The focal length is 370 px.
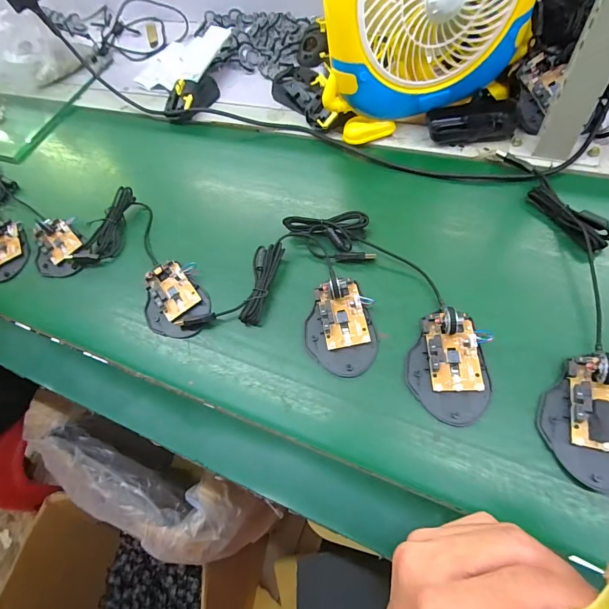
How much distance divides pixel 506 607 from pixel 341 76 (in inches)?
19.76

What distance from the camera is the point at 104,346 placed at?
0.44 metres

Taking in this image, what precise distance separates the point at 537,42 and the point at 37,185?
0.74 meters

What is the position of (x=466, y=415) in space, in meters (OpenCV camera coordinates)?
(0.145, 0.099, 0.331)

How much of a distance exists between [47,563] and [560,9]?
4.151 ft

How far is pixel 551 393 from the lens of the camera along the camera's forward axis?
0.33 m

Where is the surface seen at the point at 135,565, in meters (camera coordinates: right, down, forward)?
(-0.421, 0.647, 0.916)

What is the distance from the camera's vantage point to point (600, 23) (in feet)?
1.08

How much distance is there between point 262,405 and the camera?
367 mm

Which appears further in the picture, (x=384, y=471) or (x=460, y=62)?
(x=460, y=62)

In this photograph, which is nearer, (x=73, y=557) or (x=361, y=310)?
(x=361, y=310)

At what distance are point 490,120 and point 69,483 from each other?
797 millimetres

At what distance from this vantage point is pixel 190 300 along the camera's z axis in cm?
43.2

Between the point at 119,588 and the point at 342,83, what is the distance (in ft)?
3.91

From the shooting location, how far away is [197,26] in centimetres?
73.0

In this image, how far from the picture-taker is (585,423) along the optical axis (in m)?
0.30

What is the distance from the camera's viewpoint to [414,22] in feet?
1.32

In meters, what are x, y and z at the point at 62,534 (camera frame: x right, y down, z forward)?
(-0.512, 0.487, 0.779)

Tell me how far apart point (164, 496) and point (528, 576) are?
24.07 inches

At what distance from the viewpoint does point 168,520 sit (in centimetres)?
54.8

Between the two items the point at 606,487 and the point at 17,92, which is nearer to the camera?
the point at 606,487

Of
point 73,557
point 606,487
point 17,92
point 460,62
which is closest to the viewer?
point 606,487

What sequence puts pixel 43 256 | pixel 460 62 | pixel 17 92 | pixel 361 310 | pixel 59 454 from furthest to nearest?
pixel 17 92
pixel 59 454
pixel 43 256
pixel 460 62
pixel 361 310
